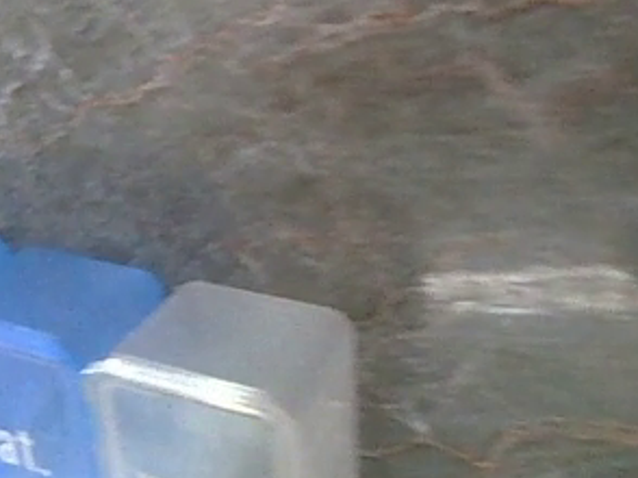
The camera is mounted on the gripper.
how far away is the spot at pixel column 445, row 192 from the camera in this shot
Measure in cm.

10 cm

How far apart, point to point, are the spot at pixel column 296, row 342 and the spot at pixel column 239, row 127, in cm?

3 cm

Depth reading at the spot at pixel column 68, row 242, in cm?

13 cm

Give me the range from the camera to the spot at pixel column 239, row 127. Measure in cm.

11 cm

